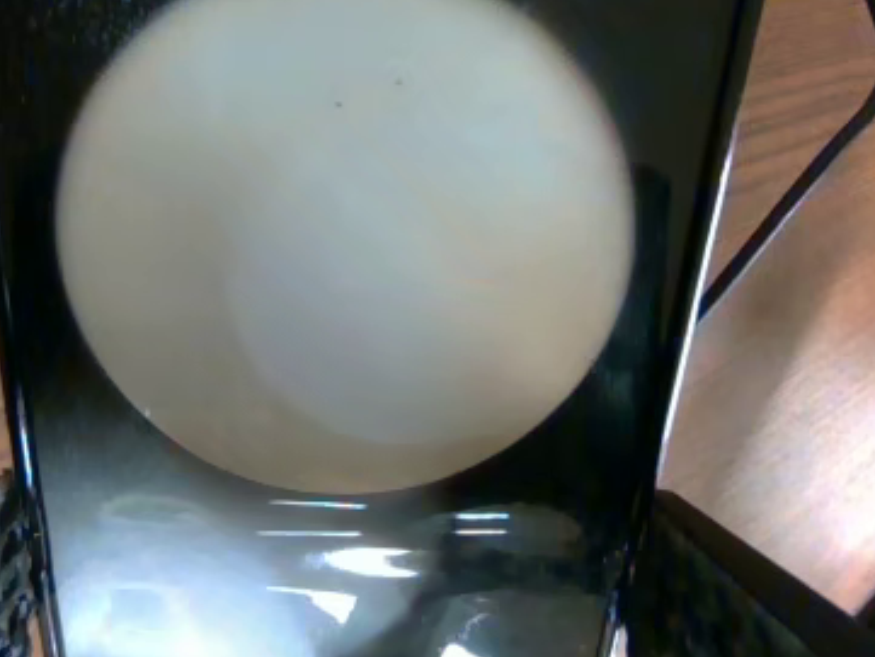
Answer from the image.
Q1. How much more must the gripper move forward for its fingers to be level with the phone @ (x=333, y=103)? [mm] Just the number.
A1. 8

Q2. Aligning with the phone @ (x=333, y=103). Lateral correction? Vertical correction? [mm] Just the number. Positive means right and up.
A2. (0, 50)

